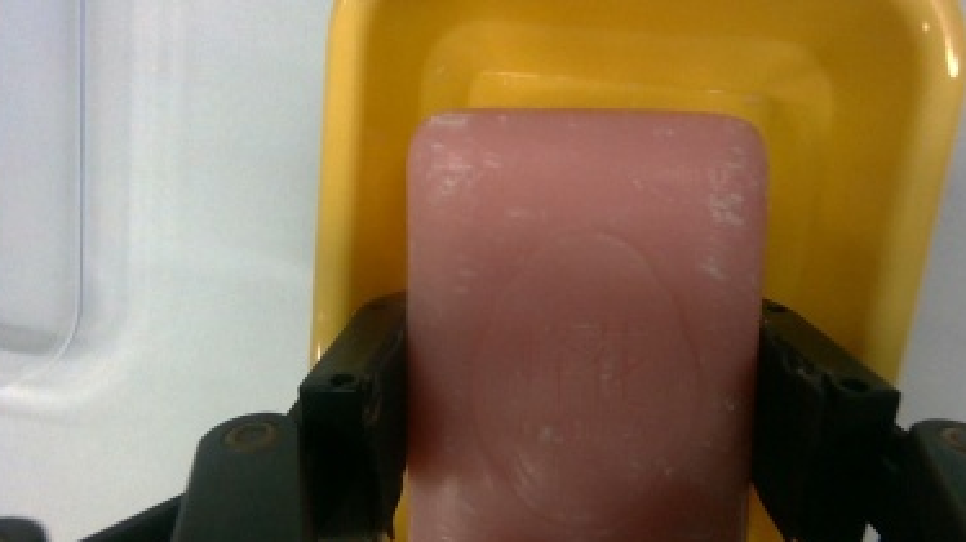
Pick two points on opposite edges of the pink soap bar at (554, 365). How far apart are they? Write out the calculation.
True size ≈ 4.5 cm
Endpoints: (409, 365), (755, 365)
Size in the image = 755 - 409 = 346 px
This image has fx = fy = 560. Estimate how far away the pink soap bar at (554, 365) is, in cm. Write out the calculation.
Distance from the camera = focal length * true size / size in the image = 560 * 4.5 / 346 = 7.3 cm
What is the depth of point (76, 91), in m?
0.129
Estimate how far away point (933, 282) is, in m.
0.117
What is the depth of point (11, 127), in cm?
13.2
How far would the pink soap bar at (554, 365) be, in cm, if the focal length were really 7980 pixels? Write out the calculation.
Distance from the camera = focal length * true size / size in the image = 7980 * 4.5 / 346 = 103.8 cm
